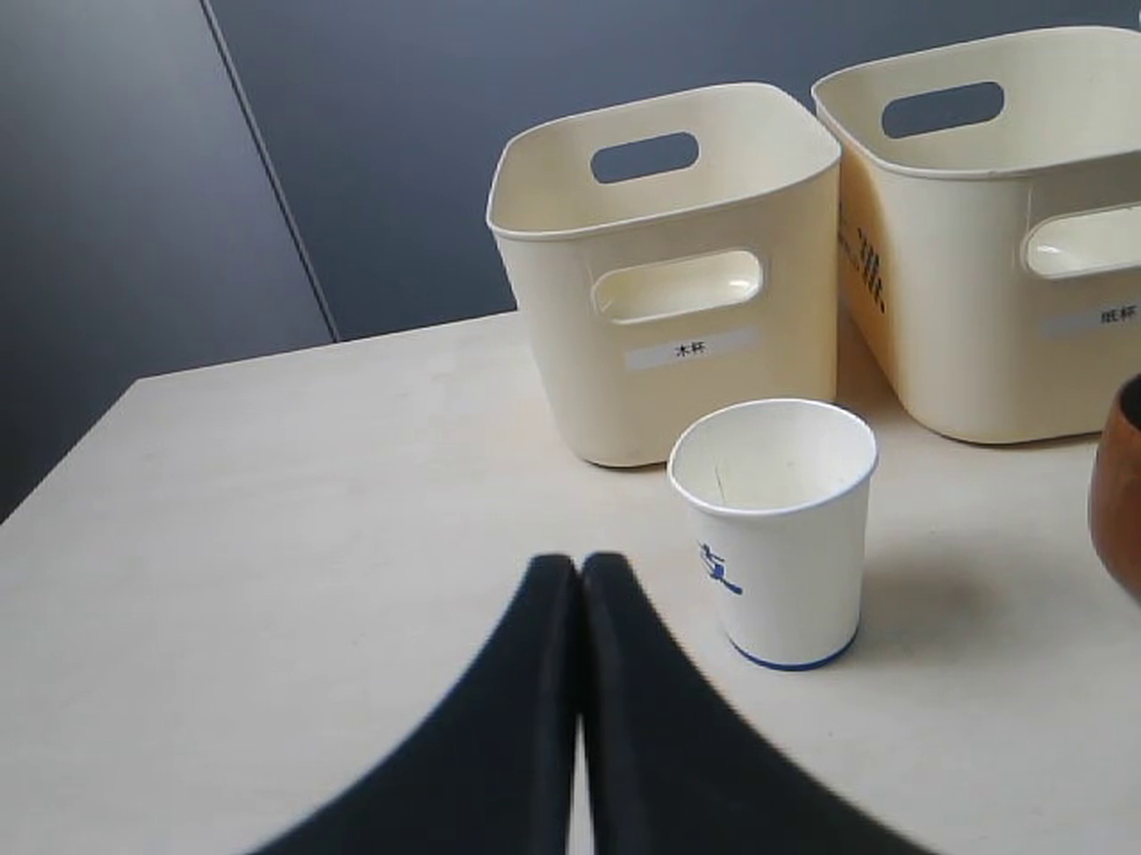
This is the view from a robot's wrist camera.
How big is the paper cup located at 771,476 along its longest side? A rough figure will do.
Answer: ~11 cm.
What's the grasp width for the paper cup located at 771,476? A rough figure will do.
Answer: ~7 cm.
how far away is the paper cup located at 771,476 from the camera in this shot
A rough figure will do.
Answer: ~39 cm.
